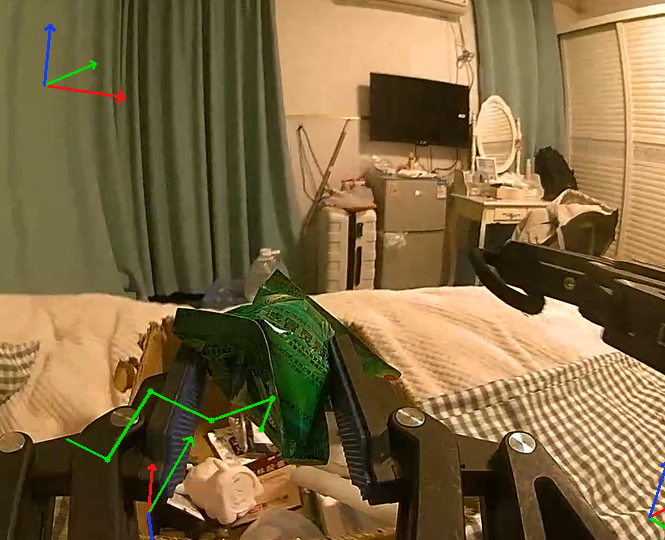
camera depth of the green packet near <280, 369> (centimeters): 10.2
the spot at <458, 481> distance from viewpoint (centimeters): 6.3
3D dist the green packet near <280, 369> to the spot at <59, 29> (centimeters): 159.7
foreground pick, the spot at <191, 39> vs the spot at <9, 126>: spot at <9, 126>
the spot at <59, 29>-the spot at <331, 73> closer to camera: spot at <59, 29>
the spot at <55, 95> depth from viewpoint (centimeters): 103.1
